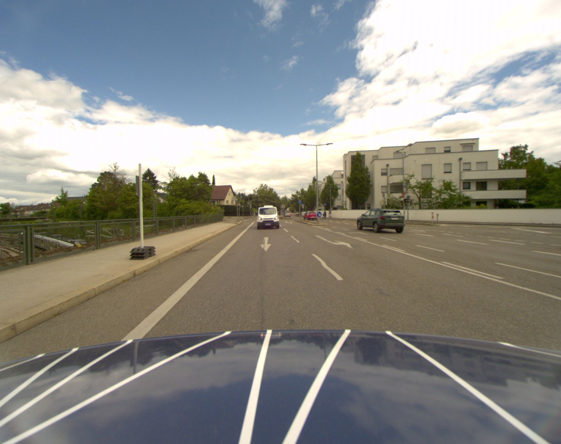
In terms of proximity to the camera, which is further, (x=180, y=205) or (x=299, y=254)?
(x=180, y=205)

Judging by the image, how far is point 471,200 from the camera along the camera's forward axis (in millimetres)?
35622

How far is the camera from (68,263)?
22.8 ft

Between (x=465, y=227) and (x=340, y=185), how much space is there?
40929 millimetres

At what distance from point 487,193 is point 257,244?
38365 mm

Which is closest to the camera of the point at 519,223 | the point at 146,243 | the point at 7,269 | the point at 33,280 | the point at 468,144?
the point at 33,280

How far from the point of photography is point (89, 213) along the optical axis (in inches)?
2710

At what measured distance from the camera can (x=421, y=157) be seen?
1423 inches

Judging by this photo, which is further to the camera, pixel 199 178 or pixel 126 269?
pixel 199 178

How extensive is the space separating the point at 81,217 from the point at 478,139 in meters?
107

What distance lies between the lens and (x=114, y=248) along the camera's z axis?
9.68m

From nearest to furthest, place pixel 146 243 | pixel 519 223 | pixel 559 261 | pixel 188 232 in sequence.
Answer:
pixel 559 261 → pixel 146 243 → pixel 188 232 → pixel 519 223

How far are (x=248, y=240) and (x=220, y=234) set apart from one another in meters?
4.42

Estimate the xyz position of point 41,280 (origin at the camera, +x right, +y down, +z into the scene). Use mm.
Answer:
(-5669, 1370, 5249)

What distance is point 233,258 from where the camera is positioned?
28.2 ft

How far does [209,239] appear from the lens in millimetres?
13634

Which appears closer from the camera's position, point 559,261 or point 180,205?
point 559,261

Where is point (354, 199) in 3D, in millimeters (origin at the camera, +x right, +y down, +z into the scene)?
(12738, -4001, 41331)

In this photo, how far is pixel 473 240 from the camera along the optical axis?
13.3m

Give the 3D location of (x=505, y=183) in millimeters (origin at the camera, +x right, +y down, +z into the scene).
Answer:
(38843, -6689, 42012)

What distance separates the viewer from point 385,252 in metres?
9.21

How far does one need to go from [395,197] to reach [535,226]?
1448 cm

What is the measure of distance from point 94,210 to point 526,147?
138090 mm
